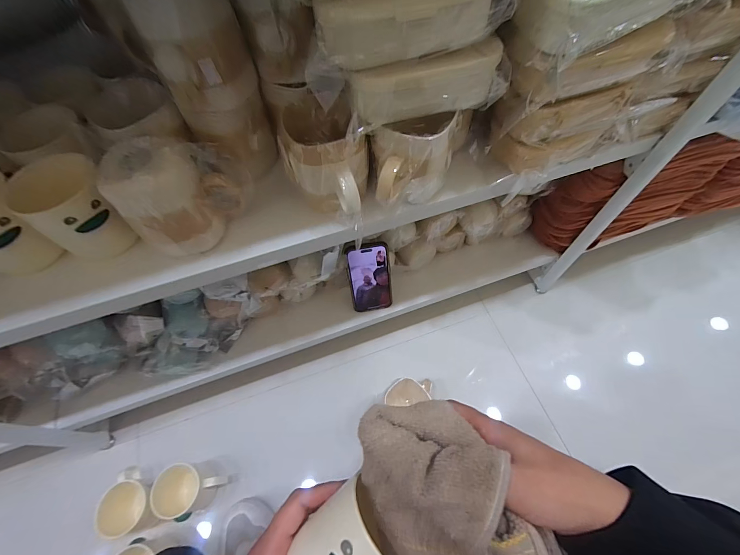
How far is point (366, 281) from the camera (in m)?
0.60
